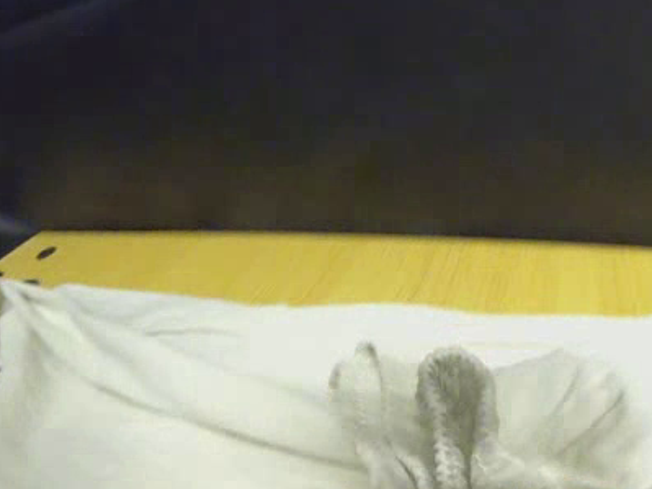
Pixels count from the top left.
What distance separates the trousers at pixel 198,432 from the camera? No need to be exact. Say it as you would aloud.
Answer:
Twenty-five centimetres
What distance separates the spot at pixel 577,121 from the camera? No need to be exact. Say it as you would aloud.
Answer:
Twenty-nine centimetres
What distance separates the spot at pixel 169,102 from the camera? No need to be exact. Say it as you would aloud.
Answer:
Thirty-seven centimetres
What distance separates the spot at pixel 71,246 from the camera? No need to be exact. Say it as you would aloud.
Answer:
Forty-nine centimetres
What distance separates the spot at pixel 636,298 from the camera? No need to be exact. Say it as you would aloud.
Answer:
Twenty-nine centimetres
